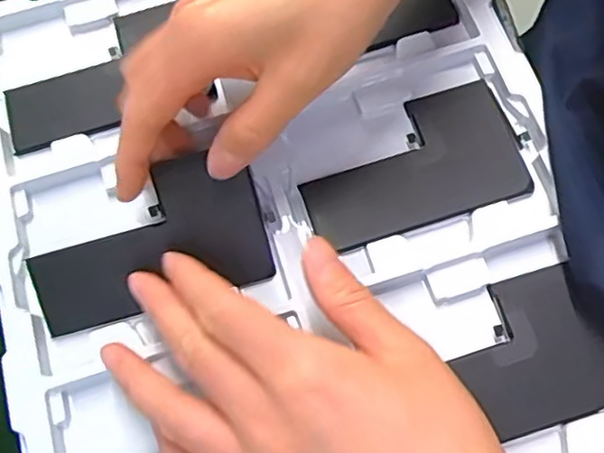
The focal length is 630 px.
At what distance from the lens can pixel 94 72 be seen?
1.101ft

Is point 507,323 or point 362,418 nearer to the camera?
point 362,418

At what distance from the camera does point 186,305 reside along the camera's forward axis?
0.245 metres

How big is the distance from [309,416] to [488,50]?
211 mm

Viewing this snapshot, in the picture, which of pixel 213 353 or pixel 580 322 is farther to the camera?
pixel 580 322

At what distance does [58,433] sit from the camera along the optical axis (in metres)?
0.272

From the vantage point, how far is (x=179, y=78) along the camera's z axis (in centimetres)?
24.0

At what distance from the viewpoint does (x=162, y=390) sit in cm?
24.3

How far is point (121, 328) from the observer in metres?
0.286

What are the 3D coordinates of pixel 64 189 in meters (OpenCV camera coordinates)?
(-0.120, -0.019, 0.316)

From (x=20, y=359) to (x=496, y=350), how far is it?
8.30 inches

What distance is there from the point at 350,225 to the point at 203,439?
12.0 centimetres

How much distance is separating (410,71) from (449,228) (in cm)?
8.4

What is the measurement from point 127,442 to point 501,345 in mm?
169

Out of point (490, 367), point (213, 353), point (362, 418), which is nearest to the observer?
point (362, 418)

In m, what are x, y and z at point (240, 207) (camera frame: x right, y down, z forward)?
(-0.029, -0.009, 0.298)

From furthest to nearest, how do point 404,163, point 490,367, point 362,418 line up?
point 404,163 → point 490,367 → point 362,418

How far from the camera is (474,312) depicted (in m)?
0.283

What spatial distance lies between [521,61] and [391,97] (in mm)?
67

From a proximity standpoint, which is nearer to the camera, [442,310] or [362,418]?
[362,418]

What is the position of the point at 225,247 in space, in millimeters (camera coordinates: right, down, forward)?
(-36, 10, 295)

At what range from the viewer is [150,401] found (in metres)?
0.244

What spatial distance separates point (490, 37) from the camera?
320 mm
